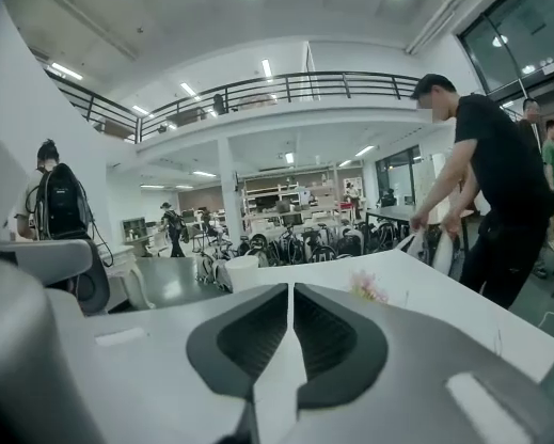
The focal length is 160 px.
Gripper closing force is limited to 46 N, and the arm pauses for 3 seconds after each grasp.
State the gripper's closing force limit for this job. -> 46 N
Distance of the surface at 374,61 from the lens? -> About 228 cm.
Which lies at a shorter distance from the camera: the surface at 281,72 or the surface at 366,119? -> The surface at 366,119 is nearer.
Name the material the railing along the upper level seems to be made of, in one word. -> Metal
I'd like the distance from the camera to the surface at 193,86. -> Looks like 440 cm.
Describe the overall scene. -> A gripper with dark jaws points out over a white tabletop in a large, bright indoor space with an upper balcony. A person in a black T-shirt and dark cap leans over the table on the right, holding something whitish. Other people, desks and chairs fill the background.
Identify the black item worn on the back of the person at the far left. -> It is a black backpack.
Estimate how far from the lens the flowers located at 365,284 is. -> 32 cm.
